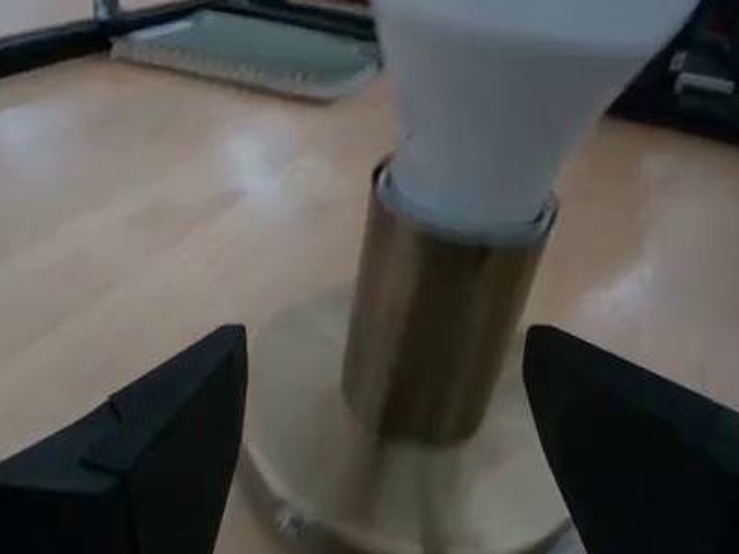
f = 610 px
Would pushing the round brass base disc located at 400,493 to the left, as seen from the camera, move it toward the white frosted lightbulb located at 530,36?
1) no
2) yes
1
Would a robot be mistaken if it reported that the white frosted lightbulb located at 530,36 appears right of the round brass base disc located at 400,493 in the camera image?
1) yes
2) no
2
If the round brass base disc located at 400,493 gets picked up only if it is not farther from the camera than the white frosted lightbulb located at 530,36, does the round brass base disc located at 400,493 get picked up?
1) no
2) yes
1
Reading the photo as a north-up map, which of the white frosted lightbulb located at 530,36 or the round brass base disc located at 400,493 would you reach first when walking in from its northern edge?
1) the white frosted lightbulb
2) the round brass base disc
1
